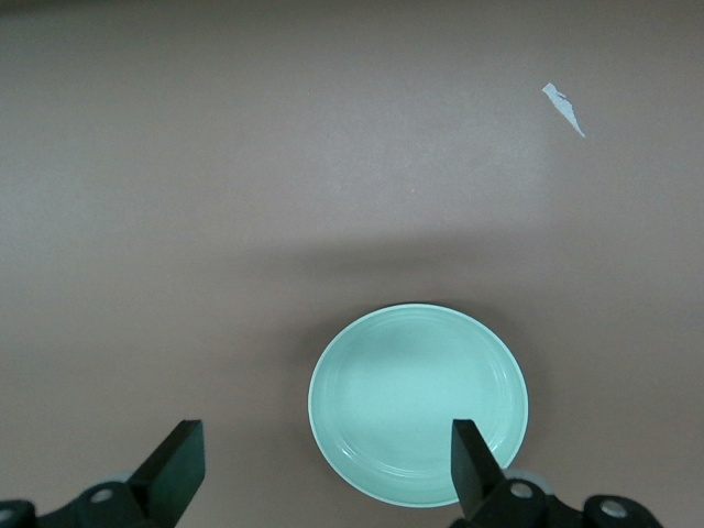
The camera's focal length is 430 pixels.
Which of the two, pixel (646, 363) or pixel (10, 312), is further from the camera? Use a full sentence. Seen from the camera, of pixel (646, 363) and pixel (10, 312) the further one is pixel (10, 312).
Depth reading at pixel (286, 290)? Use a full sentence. In this image, the depth of pixel (286, 290) is roughly 0.407m.
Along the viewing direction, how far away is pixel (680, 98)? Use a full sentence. In this image, the depth of pixel (680, 98) is roughly 0.346m.
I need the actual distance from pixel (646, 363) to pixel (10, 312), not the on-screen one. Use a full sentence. The real-world distance between pixel (646, 363) and pixel (10, 312) is approximately 0.628m.
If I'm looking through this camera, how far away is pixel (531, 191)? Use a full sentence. The distance between the camera and pixel (531, 191) comes out to 0.370m.
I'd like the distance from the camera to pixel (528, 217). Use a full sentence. The picture puts pixel (528, 217) at a depth of 0.373m.
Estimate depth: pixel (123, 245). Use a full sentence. Pixel (123, 245) sits 0.417m from the camera.
